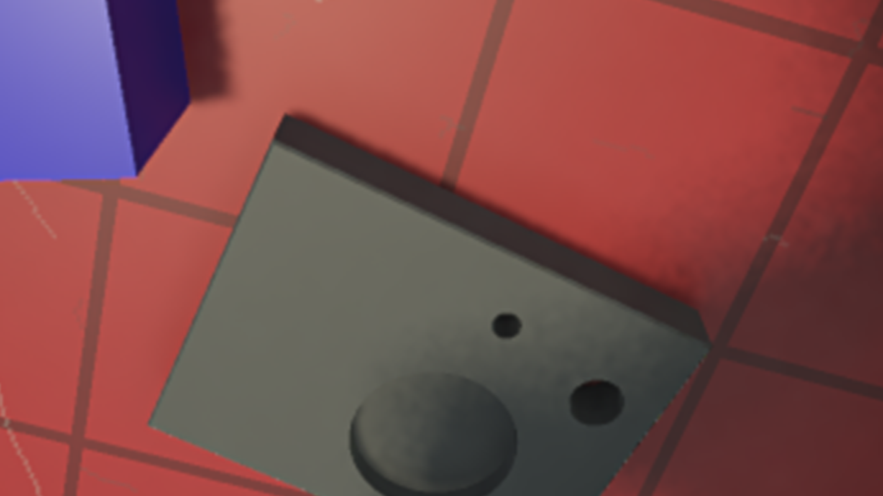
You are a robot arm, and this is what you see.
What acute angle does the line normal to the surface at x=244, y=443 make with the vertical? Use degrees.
0
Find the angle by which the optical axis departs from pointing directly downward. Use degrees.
25
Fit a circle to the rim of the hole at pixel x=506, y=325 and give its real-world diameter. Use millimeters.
5
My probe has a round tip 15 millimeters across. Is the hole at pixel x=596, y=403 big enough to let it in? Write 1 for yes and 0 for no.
0
